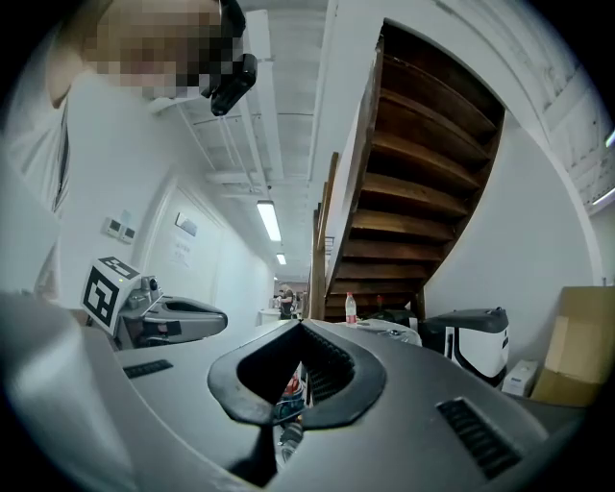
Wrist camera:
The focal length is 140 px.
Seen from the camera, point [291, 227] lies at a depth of 2.78 meters.
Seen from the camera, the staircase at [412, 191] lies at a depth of 0.86 meters.
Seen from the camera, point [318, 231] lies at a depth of 1.70 meters.
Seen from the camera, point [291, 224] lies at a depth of 2.67 meters.
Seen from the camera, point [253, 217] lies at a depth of 2.53 meters.
